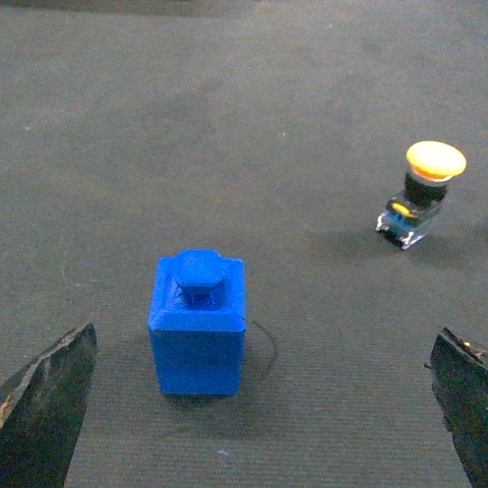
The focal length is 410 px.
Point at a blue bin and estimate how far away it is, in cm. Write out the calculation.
Position in the image: (196, 317)
Edges: (148, 322), (245, 322)
Span in pixels = 245 - 148 = 97 px
Real span ≈ 4.4 cm
Distance from the camera = focal length * real span / span in pixels = 410 * 4.4 / 97 = 18.6 cm
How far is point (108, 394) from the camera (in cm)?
23.2
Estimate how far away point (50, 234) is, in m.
0.32
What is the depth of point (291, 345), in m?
0.26
